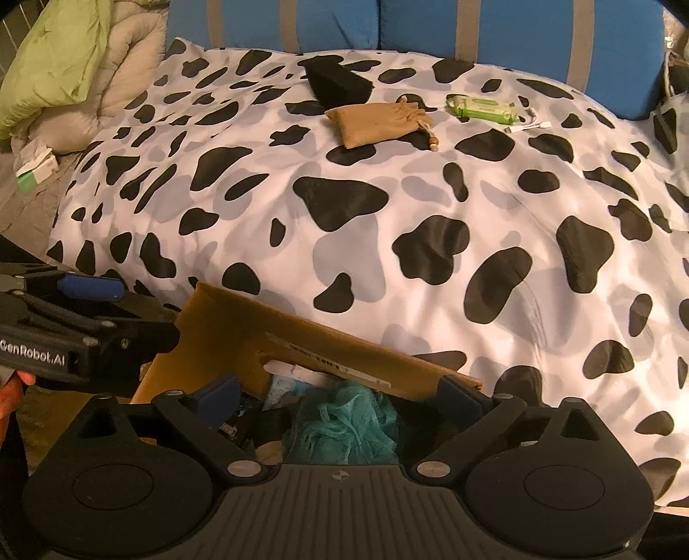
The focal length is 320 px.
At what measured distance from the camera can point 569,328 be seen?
0.221 metres

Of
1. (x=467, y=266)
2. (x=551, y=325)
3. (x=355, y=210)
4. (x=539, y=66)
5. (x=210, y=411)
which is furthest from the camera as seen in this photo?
(x=539, y=66)

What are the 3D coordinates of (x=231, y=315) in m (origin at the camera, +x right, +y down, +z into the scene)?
(-0.109, 0.015, 0.314)

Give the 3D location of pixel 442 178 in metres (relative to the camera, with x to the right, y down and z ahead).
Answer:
(0.111, -0.131, 0.320)

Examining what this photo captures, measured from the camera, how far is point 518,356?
23.7 cm

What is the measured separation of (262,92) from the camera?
18.89 inches

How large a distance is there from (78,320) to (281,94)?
0.485m

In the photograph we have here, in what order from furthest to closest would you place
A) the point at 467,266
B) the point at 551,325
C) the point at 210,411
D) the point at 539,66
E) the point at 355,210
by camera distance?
the point at 539,66 > the point at 355,210 > the point at 467,266 > the point at 551,325 > the point at 210,411

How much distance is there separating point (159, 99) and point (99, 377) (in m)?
0.766

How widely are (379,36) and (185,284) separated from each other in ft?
2.038

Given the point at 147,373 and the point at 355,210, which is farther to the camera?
the point at 355,210

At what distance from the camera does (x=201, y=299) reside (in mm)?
287

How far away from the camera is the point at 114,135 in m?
0.518

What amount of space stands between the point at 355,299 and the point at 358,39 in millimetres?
587

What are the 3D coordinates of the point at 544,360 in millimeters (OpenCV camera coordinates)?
(170, 50, 227)

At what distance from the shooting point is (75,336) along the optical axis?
100mm

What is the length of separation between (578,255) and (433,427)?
0.688 ft

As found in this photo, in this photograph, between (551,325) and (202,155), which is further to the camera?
(202,155)

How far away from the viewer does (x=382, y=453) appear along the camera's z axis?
0.804 feet

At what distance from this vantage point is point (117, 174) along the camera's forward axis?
44.5cm

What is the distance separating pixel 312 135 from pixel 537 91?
15.32 inches

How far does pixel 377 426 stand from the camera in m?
0.259

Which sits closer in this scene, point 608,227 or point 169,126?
point 608,227
